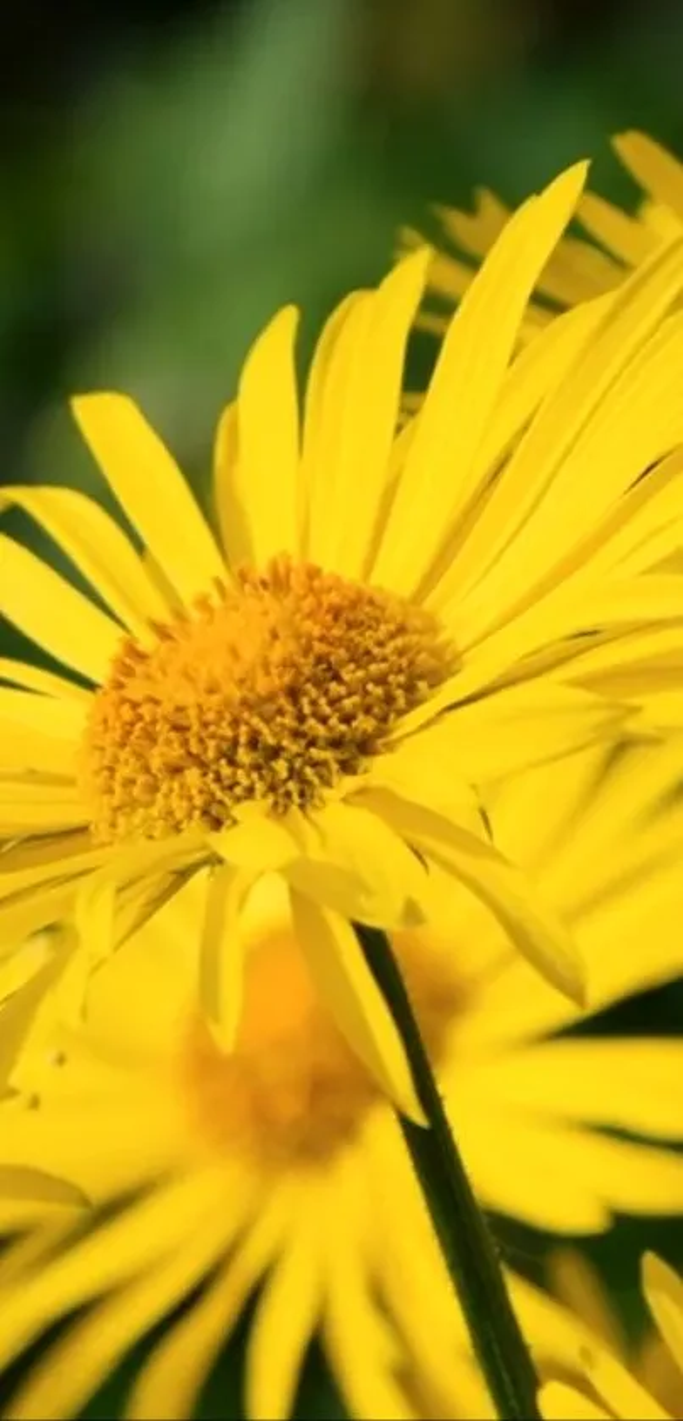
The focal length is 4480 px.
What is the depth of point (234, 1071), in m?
0.220
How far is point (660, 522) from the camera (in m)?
0.179
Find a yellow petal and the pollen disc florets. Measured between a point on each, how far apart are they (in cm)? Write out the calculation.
Yellow petal: at (468, 385), depth ≈ 19.1 cm
Pollen disc florets: at (256, 700), depth ≈ 18.9 cm
Gap across the image ≈ 1.6 cm
Depth gap = 19.1 - 18.9 = 0.2 cm
Distance = √(gap across the image² + depth gap²) = √(1.6² + 0.2²) = 1.6 cm
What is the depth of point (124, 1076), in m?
0.221
